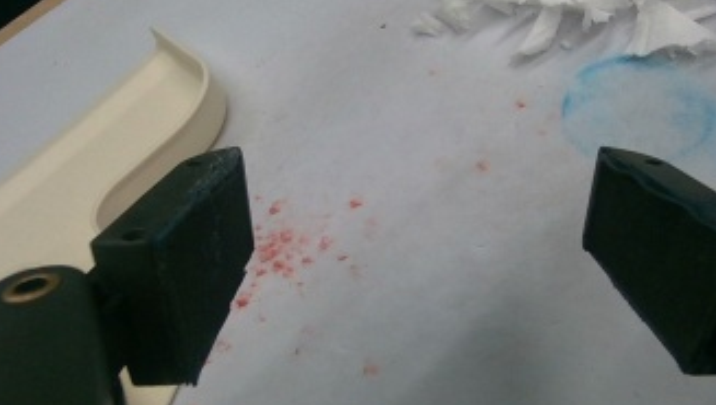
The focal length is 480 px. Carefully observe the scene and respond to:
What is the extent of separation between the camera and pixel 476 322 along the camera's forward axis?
131 millimetres

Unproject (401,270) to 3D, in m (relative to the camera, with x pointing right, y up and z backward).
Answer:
(0.014, -0.021, -0.148)

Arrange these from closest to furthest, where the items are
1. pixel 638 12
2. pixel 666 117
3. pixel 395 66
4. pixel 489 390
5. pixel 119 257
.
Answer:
pixel 119 257 → pixel 489 390 → pixel 666 117 → pixel 638 12 → pixel 395 66

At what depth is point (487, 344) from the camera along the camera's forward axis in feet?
0.416

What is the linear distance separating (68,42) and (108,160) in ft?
0.485

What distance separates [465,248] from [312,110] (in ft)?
0.314

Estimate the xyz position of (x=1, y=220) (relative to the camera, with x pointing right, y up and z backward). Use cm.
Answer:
(-17.0, -0.8, -23.9)

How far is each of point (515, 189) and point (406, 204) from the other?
36mm

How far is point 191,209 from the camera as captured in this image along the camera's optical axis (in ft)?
0.269

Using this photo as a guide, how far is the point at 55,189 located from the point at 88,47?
0.124 metres

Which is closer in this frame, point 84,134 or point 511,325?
point 511,325

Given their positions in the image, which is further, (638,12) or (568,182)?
(638,12)

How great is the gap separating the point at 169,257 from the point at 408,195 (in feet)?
0.328

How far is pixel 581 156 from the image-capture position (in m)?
0.147

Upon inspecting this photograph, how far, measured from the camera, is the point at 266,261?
16.9cm

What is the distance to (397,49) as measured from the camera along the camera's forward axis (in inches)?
8.17

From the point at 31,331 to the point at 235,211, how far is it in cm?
4.3

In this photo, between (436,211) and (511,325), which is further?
(436,211)

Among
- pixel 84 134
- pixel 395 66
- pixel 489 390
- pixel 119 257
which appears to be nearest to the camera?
pixel 119 257

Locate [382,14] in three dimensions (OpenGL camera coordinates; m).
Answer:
(0.012, 0.089, -0.225)

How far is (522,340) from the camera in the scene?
0.407ft

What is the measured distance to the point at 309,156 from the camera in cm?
19.0

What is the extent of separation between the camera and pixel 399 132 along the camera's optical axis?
180 mm
